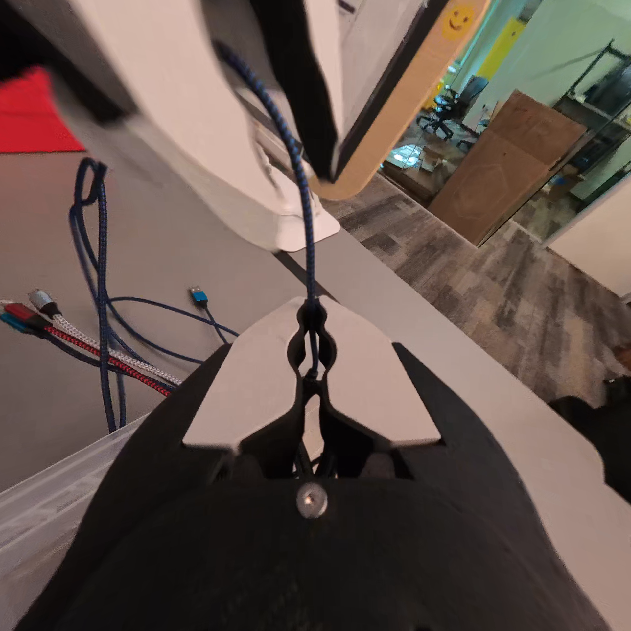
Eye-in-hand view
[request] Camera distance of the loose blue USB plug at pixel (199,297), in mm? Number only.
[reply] 317
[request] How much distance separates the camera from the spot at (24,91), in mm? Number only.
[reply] 313
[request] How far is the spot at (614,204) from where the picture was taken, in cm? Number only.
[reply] 259.5
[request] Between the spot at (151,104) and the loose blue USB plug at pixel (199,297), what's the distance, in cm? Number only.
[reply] 29.0
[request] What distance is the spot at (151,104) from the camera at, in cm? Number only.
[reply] 4.9
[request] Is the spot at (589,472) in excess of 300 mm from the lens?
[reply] Yes.
